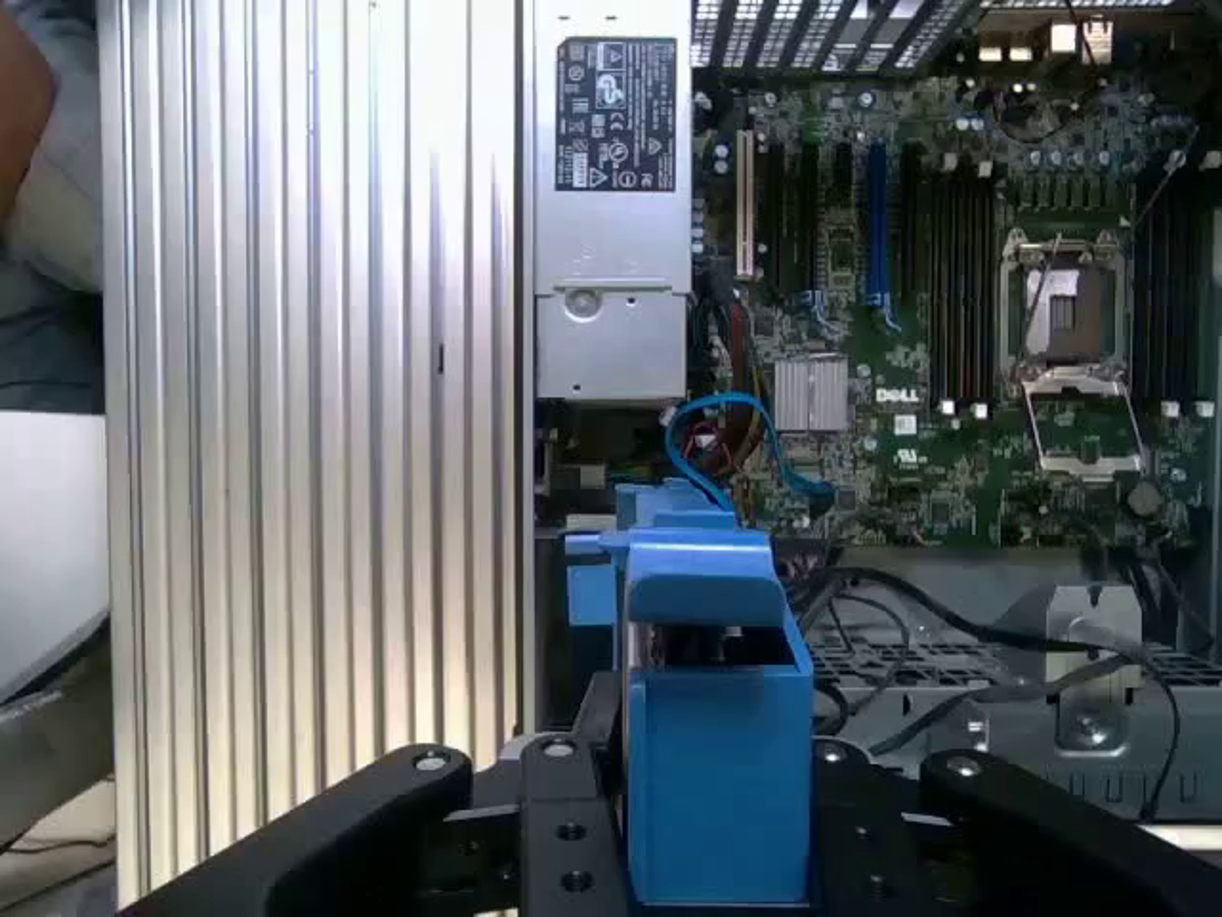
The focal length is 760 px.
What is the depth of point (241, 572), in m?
0.483
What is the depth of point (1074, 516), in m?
0.463
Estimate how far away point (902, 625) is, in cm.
47.1
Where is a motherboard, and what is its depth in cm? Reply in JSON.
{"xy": [969, 285], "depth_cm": 45.6}
